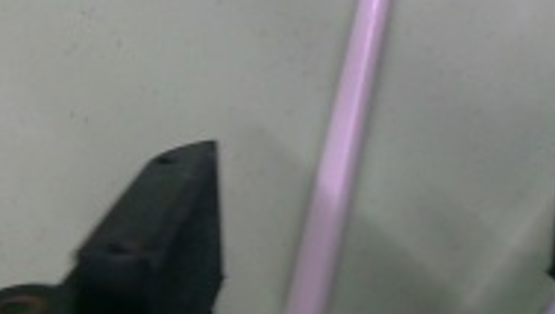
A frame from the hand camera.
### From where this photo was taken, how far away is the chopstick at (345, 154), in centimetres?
13 centimetres

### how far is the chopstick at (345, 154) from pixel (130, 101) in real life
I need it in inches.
2 inches

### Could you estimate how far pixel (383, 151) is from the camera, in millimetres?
126 millimetres

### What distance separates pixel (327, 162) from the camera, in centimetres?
13 centimetres

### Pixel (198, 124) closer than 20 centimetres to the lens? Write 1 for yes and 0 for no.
1

